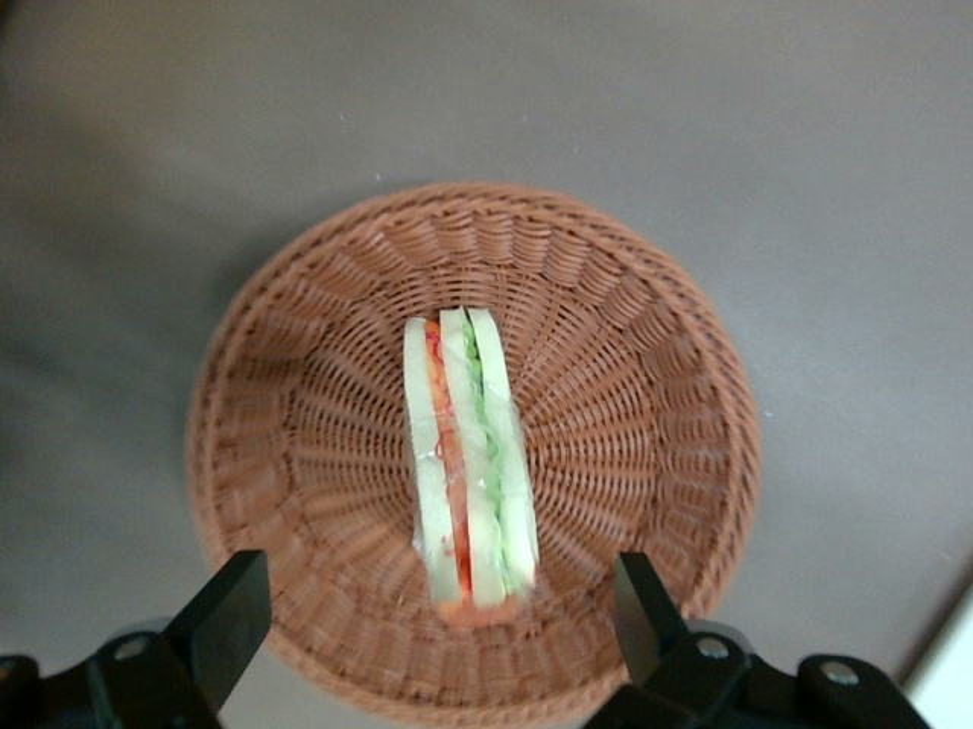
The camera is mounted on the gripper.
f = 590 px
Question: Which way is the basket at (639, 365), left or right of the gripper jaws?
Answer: right

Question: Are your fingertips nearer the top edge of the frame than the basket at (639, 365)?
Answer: no

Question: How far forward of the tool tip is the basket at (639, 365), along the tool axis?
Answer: 0.181 m

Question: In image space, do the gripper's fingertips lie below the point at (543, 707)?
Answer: no

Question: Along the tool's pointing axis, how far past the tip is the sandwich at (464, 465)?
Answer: 0.097 m

